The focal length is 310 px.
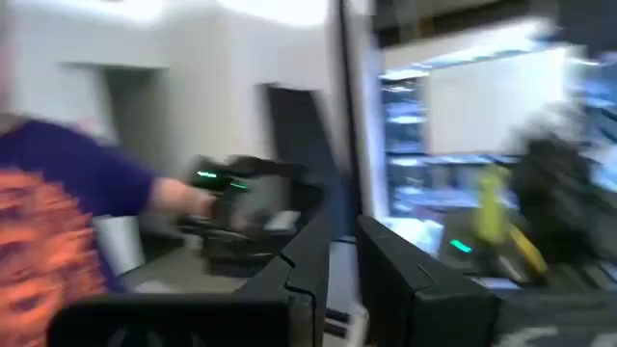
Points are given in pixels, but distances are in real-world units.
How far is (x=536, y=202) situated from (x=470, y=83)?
2401 millimetres

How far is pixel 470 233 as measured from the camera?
3.931 ft

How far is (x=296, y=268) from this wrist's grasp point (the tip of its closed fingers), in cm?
4.5

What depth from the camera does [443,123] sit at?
8.451 feet

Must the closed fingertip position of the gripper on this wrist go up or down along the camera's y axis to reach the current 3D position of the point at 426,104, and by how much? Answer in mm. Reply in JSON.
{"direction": "up", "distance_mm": 602}

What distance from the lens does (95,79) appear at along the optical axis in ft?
8.966

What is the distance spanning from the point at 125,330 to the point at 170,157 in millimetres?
3594

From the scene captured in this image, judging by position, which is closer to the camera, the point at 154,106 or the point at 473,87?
the point at 473,87

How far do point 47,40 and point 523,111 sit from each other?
3683 mm

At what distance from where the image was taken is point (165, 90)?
3.178 meters

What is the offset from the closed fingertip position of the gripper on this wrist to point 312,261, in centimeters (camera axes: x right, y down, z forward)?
(-1.1, 0.1, -3.9)

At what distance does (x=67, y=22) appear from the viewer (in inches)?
99.07

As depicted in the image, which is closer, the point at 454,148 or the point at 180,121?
the point at 454,148

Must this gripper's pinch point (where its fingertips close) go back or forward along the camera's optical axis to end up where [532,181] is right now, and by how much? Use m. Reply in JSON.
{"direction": "forward", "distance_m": 0.256}

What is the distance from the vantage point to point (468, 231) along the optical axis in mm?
1226

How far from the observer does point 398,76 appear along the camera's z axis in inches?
103.36

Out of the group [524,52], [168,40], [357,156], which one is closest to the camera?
[357,156]

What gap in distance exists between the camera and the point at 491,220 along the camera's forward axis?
3.525ft

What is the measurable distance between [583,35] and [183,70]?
318.7 cm

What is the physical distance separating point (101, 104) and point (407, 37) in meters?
2.728

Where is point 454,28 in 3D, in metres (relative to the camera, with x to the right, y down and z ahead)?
(1.087, -1.133, 2.408)

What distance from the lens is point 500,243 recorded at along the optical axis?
108.6 cm

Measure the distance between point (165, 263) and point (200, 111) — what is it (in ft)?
5.143

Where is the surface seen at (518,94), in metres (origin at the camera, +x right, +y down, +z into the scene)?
(1.526, -0.596, 2.324)

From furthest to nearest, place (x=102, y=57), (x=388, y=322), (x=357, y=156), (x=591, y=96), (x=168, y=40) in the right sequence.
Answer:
1. (x=168, y=40)
2. (x=102, y=57)
3. (x=591, y=96)
4. (x=357, y=156)
5. (x=388, y=322)

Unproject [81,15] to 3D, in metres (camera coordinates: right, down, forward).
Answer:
(-1.965, -1.337, 2.607)

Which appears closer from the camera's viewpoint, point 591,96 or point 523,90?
point 591,96
